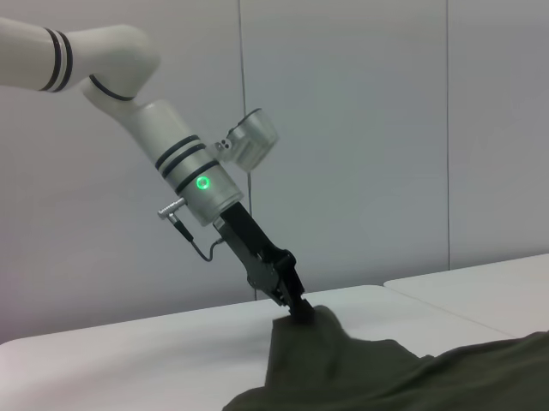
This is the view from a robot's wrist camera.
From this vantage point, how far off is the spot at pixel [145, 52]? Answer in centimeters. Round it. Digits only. 54
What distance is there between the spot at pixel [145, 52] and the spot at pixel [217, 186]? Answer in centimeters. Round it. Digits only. 16
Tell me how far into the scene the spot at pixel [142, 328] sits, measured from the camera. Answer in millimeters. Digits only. 726
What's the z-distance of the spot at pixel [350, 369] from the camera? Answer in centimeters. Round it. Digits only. 55
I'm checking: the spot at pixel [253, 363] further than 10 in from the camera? Yes.
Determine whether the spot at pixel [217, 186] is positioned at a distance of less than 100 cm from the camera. Yes.
